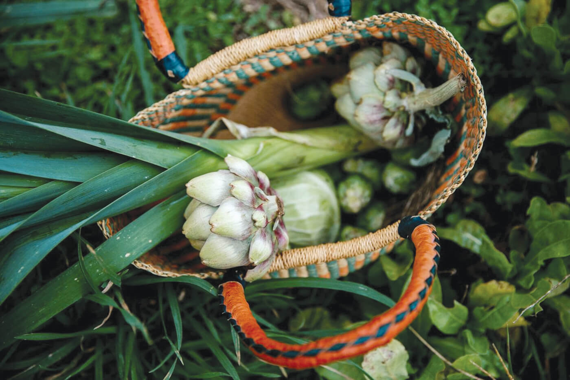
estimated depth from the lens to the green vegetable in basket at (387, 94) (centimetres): 64.1
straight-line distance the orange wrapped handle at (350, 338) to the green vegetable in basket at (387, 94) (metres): 0.315
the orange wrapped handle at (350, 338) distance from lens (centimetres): 43.5
